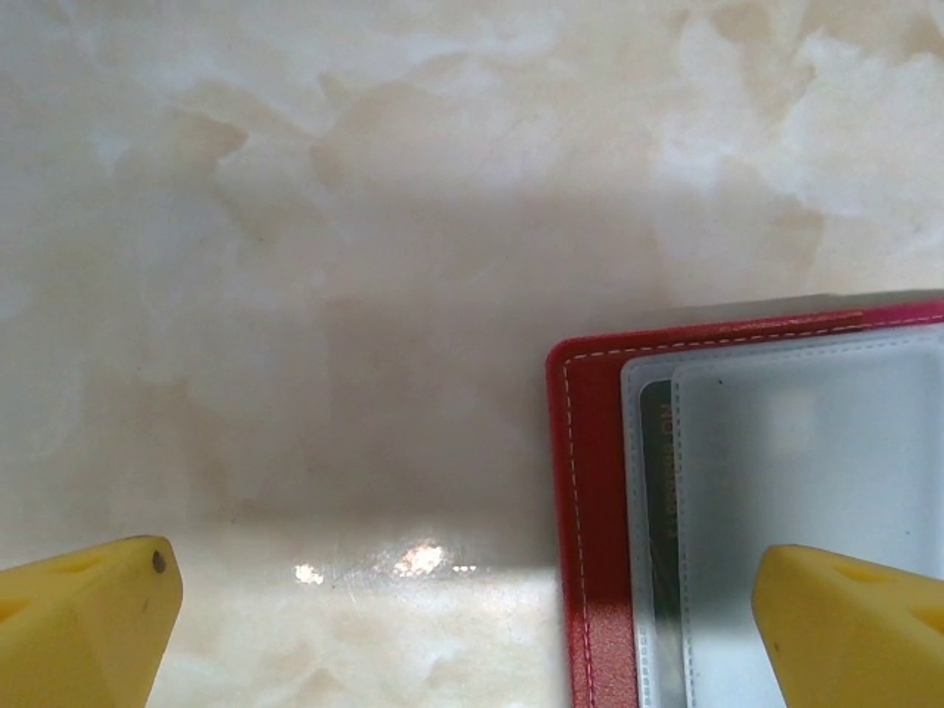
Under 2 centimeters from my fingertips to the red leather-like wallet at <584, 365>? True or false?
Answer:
false
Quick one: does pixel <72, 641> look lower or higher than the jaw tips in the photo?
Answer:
lower
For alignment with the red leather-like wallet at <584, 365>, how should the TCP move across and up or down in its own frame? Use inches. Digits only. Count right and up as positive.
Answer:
[0.8, 1.0]
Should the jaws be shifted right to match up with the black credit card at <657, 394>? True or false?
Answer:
true
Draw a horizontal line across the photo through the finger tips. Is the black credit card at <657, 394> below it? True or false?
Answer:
false
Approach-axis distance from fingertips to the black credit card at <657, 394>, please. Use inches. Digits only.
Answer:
0.8
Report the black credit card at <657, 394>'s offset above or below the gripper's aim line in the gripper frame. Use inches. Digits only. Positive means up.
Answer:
0.8
